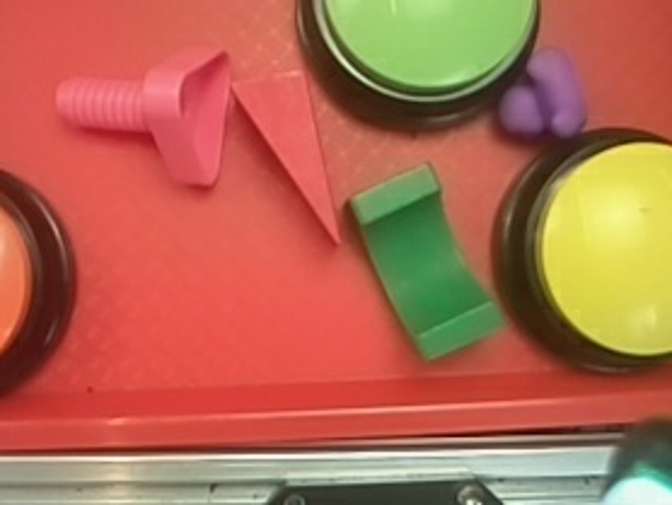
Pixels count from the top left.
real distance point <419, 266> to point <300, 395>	2.5 inches
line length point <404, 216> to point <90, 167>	4.6 inches
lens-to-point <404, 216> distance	10.7 inches
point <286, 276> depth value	11.5 inches
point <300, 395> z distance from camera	11.2 inches
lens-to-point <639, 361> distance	10.8 inches
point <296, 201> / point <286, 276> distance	1.1 inches
